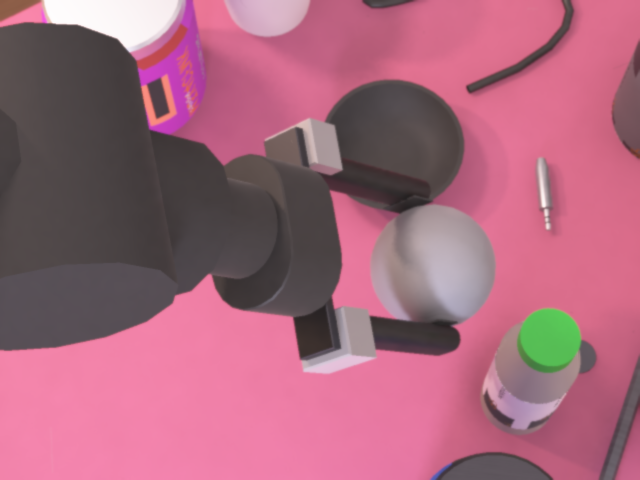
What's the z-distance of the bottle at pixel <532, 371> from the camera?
About 67.9 centimeters
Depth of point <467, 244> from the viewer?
About 68.8 centimeters
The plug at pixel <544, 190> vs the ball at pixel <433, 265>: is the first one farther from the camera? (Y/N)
Y
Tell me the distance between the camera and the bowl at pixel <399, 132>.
About 84.1 centimeters
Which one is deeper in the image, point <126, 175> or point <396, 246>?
Point <396, 246>
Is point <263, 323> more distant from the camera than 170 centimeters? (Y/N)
N
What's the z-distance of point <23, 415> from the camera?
About 78.3 centimeters
